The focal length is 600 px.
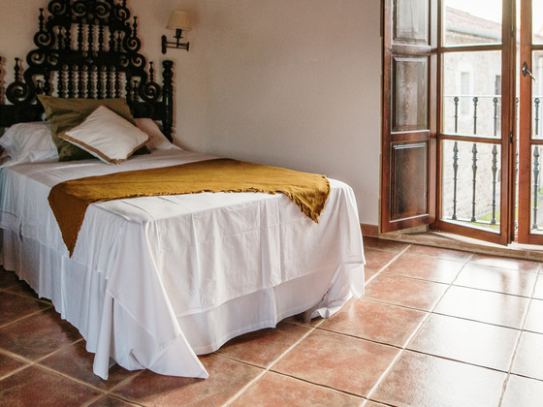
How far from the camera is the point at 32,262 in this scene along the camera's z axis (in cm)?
359

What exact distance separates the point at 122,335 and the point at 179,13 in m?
3.25

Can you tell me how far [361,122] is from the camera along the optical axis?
15.4 feet

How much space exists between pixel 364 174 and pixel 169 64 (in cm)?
192

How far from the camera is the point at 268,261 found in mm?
2898

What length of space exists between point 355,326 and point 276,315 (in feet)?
1.33

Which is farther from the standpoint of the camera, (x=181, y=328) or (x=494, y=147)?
(x=494, y=147)

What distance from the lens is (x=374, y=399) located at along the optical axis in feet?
7.59

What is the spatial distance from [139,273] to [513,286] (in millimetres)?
2345

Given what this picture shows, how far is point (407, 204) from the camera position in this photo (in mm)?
4512

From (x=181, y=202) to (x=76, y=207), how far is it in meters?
0.52

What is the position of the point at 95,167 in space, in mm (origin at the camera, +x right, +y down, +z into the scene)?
(-1112, -230, 3831)

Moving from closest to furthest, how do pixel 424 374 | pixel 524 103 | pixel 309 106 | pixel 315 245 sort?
1. pixel 424 374
2. pixel 315 245
3. pixel 524 103
4. pixel 309 106

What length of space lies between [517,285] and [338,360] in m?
1.56

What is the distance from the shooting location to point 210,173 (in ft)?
11.7

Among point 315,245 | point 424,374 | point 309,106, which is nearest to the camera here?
point 424,374

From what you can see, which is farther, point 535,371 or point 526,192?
point 526,192

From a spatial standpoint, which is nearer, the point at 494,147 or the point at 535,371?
the point at 535,371

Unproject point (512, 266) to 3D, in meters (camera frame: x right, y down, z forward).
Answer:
(1.65, 0.43, 4.02)

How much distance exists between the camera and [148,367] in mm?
2551

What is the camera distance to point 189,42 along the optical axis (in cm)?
540

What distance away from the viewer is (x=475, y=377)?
246 centimetres

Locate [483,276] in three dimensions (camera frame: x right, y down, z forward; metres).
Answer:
(1.37, 0.47, 3.80)
